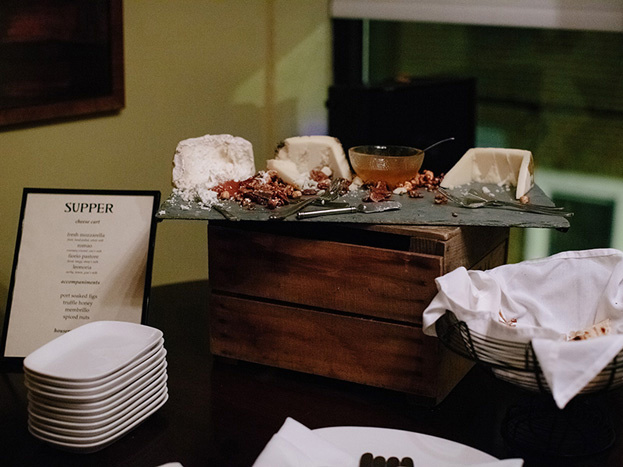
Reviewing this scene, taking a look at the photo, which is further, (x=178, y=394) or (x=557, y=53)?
(x=557, y=53)

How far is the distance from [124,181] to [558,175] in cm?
161

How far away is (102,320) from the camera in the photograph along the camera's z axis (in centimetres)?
145

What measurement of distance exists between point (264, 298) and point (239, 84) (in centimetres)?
129

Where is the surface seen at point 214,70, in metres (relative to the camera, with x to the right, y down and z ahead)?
(-0.31, -0.52, 2.44)

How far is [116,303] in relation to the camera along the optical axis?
4.88 feet

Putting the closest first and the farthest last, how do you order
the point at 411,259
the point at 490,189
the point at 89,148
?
the point at 411,259
the point at 490,189
the point at 89,148

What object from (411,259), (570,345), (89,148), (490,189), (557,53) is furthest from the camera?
(557,53)

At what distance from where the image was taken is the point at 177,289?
6.29 feet

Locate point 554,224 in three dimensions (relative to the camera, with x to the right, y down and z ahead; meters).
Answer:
(0.41, -0.02, 1.26)

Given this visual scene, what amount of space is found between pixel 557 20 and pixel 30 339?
1.68m

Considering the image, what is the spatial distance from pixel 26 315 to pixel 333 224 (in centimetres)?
63

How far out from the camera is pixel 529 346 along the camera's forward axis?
106cm

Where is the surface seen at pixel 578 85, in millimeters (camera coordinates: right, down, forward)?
(963, -534, 2730)

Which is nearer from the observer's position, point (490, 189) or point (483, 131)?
point (490, 189)

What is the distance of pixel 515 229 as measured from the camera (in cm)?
301

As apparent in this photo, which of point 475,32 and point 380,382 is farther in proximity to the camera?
point 475,32

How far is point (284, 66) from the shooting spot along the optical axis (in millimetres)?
2670

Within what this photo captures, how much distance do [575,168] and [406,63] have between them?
807 mm

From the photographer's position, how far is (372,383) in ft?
4.42

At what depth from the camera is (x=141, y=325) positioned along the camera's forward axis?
4.26 ft

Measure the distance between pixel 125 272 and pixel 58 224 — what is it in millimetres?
171

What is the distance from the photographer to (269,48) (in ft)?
8.62
